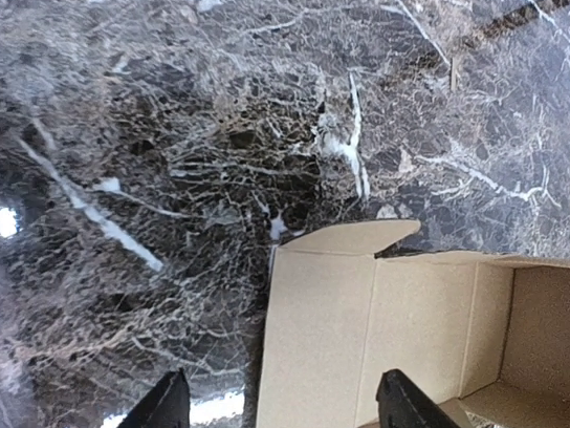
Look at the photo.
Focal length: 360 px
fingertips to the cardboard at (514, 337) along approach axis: 10.7 cm
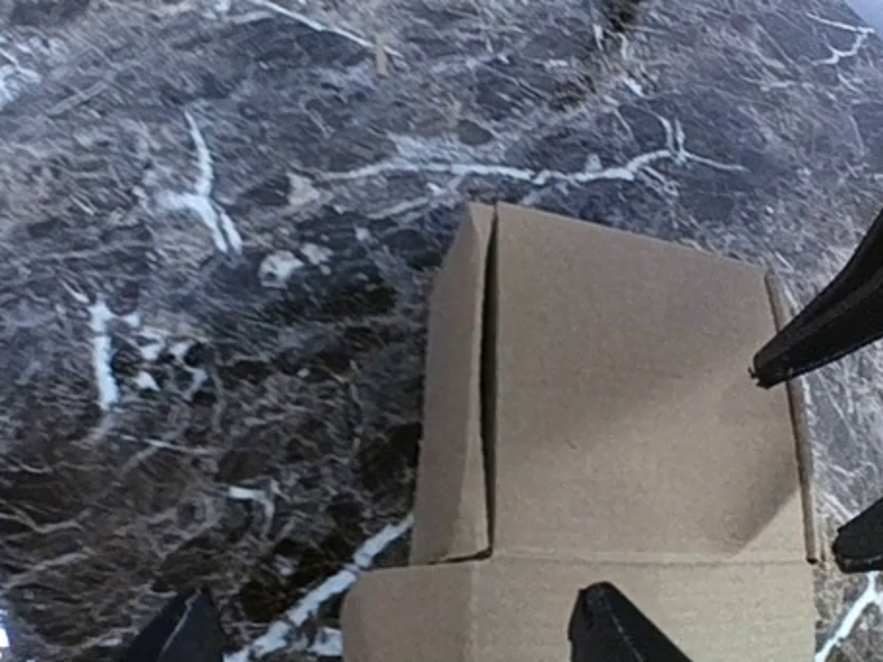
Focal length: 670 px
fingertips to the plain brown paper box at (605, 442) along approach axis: 6.6 cm
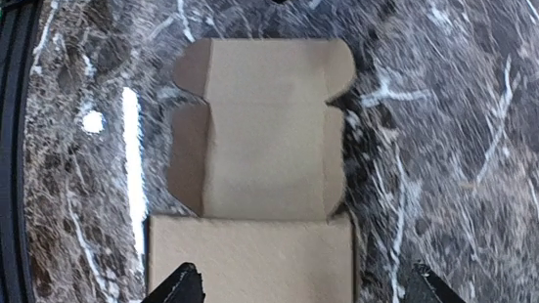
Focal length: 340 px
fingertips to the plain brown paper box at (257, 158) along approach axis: 16.8 cm
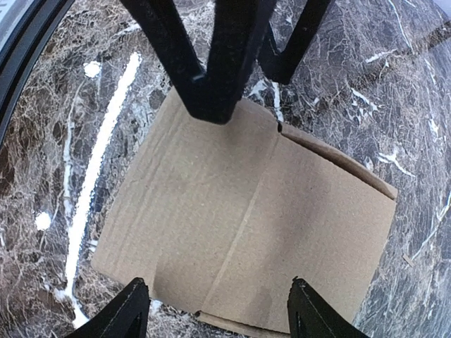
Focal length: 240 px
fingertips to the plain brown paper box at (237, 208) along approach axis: 3.3 cm
